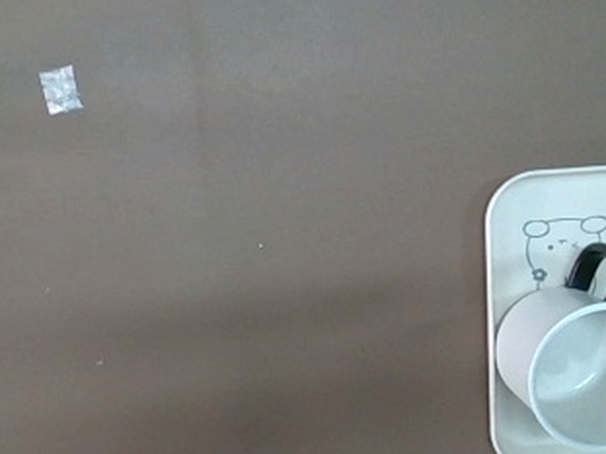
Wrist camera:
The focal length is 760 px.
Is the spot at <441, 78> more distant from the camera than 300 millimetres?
Yes.
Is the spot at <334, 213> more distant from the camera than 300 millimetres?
Yes.
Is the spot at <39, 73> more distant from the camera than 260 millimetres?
Yes.
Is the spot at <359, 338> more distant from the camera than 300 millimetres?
Yes.
